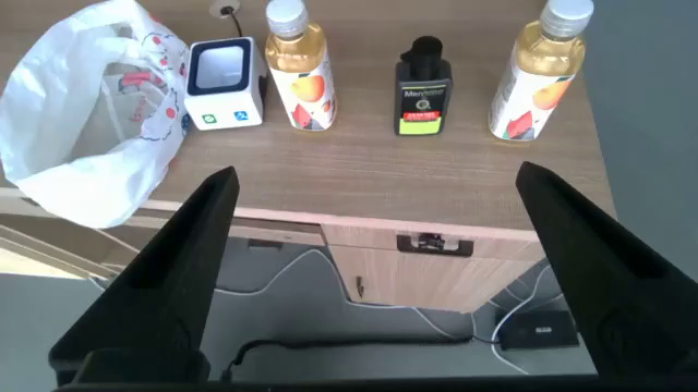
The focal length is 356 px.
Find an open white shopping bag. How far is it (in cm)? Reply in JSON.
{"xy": [87, 131], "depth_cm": 52.9}
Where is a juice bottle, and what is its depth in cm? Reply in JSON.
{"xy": [299, 71], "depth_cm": 38.3}
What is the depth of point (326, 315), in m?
1.05
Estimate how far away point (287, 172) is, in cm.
47.7
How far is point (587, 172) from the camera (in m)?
0.44
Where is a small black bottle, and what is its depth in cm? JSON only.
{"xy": [422, 92], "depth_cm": 39.4}
